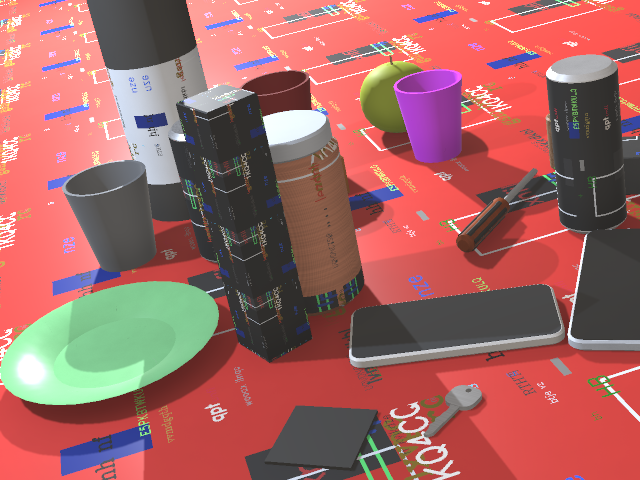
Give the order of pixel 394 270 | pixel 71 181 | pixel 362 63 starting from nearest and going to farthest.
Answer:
1. pixel 394 270
2. pixel 71 181
3. pixel 362 63

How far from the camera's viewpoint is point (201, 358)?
769 mm

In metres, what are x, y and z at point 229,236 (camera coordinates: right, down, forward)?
(-0.062, -0.002, 0.710)

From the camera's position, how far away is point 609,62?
0.777 m

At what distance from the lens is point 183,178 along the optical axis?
2.866 ft

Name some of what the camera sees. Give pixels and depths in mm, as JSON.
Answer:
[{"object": "jar", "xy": [315, 208], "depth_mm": 749}, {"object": "tile", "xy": [322, 437], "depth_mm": 652}]

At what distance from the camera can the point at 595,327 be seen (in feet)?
2.274

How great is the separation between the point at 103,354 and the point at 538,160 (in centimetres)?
44.2

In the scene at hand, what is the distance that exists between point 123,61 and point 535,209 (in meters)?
0.389

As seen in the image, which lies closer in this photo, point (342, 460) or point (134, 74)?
point (342, 460)

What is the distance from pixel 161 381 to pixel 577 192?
35.0 centimetres

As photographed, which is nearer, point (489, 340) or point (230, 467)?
point (230, 467)

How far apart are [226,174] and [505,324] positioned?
0.219 meters

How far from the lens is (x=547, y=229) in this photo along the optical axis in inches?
33.32

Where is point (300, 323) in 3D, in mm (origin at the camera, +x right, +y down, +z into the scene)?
(-14, 61, 752)

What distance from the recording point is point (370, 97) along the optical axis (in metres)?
1.068

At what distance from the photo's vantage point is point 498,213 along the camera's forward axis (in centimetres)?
86.2

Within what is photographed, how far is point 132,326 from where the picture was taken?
82.4 cm
